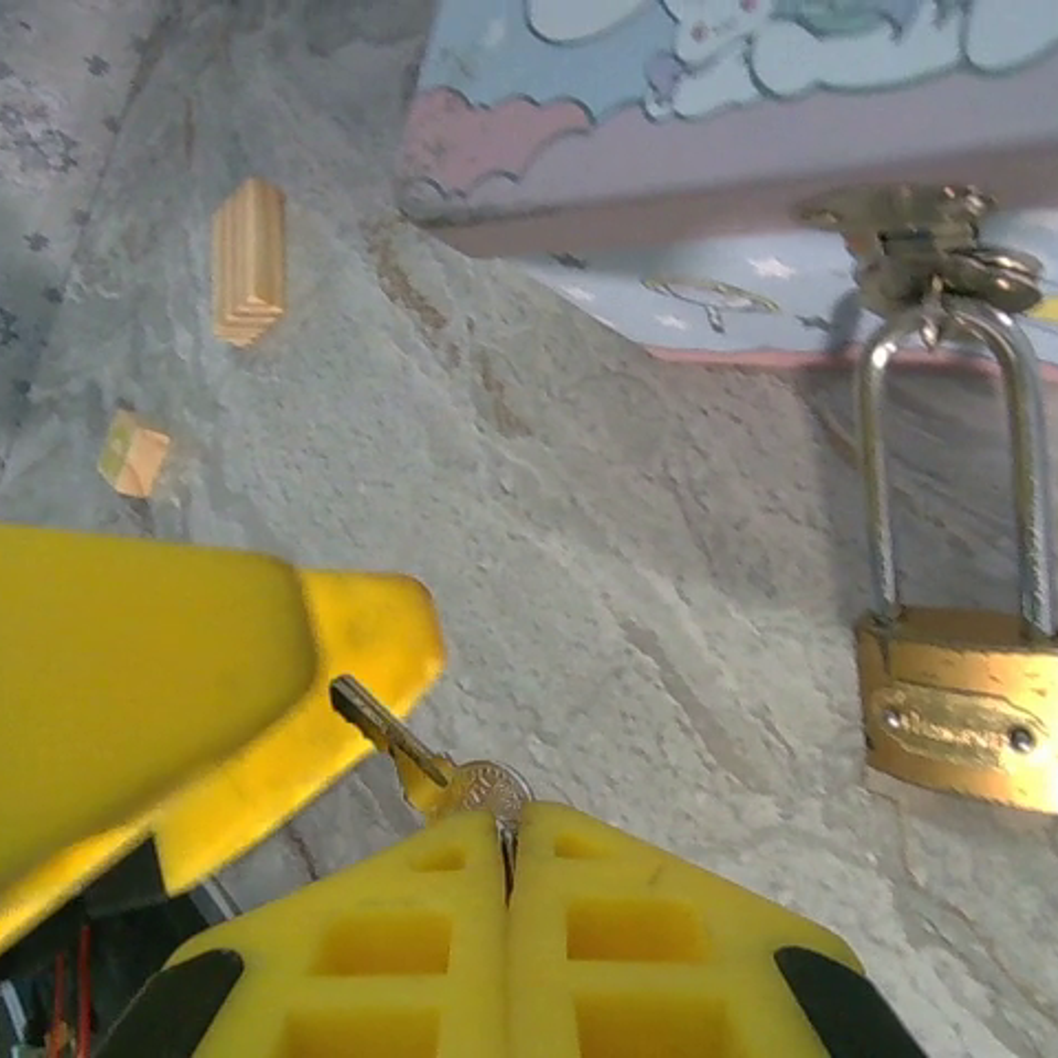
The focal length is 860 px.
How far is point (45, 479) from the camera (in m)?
0.47
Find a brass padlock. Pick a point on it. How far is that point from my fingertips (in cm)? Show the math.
Where the fingertips would meet: pixel (508, 856), depth: about 9.3 cm
Brass padlock: pixel (973, 693), depth: about 12.1 cm
Forward = object depth - fingertip depth = 12.1 - 9.3 = 2.8 cm
Right of the fingertips: about 6.6 cm
Down from the fingertips: about -1.2 cm
Total distance = sqrt(forward^2 + right^2 + down^2) = sqrt(2.8^2 + 6.6^2 + (-1.2)^2) = 7.3 cm
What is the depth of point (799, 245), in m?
0.12
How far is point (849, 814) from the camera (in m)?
0.15
